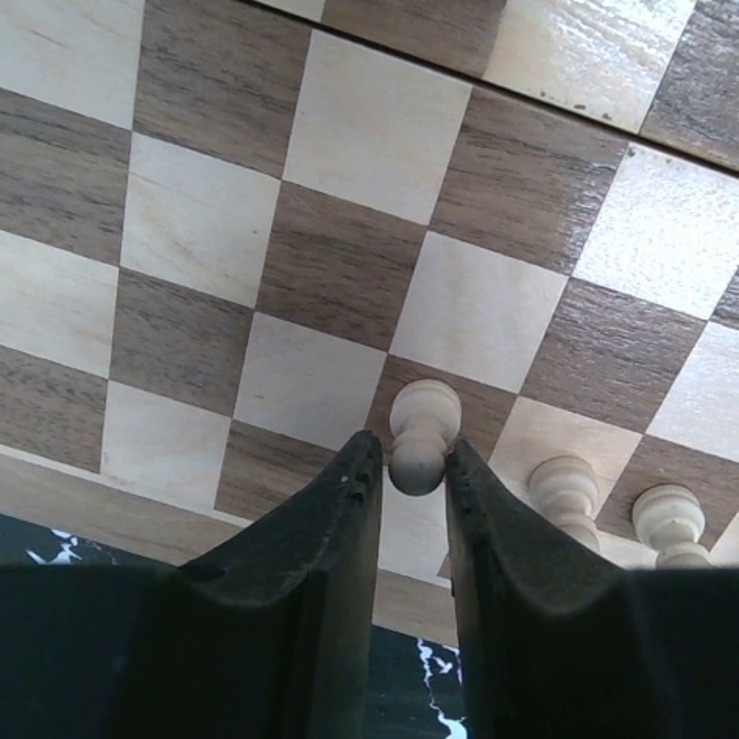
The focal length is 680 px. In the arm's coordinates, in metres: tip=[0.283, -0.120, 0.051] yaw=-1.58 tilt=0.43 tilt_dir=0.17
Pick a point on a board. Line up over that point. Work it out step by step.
Board: at (240, 225)
Where the gripper would land: (410, 451)
Offset right in the image ~ -0.035 m
Offset up in the image ~ 0.048 m
Image right, in the arm's axes = (cos(yaw), sin(yaw)) = (cos(-1.58), sin(-1.58)) = (-0.009, -1.000)
Image up, in the arm's axes = (-sin(yaw), cos(yaw)) = (1.000, -0.009)
Move = offset right * image right + offset up * image up = -0.035 * (-0.009, -1.000) + 0.048 * (1.000, -0.009) = (0.048, 0.035) m
New position = tip + move = (0.283, -0.120) + (0.048, 0.035) = (0.331, -0.085) m
Length of the move = sqrt(0.048**2 + 0.035**2) = 0.059 m
Already lined up (within 0.02 m)? 0.059 >= 0.02, so no
